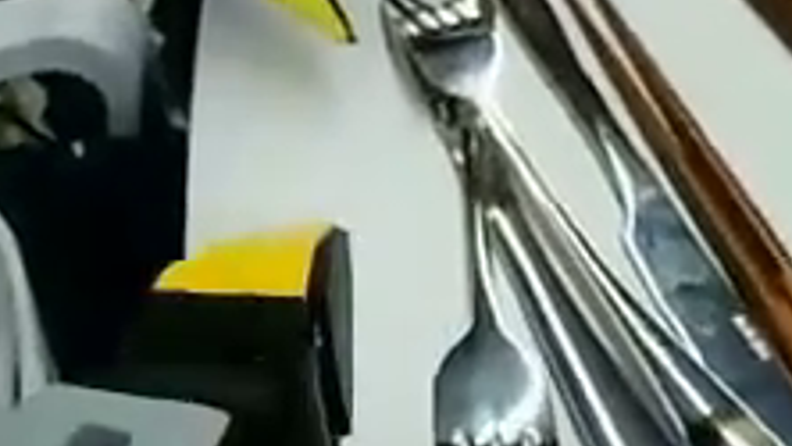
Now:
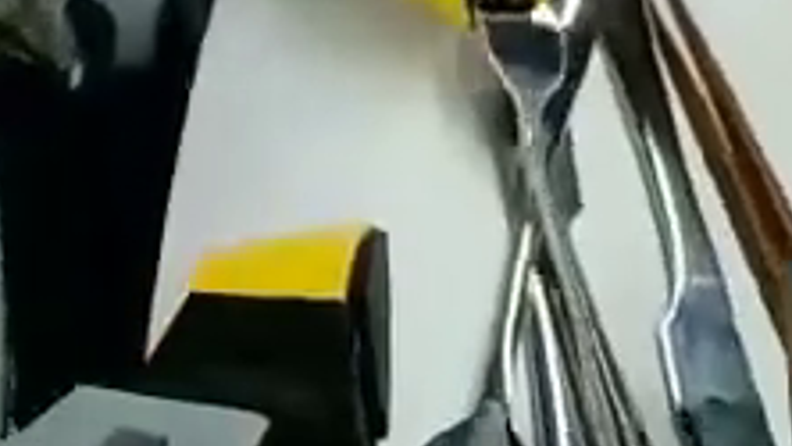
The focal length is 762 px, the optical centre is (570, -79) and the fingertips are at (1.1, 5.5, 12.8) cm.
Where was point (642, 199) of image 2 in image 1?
[583, 147]
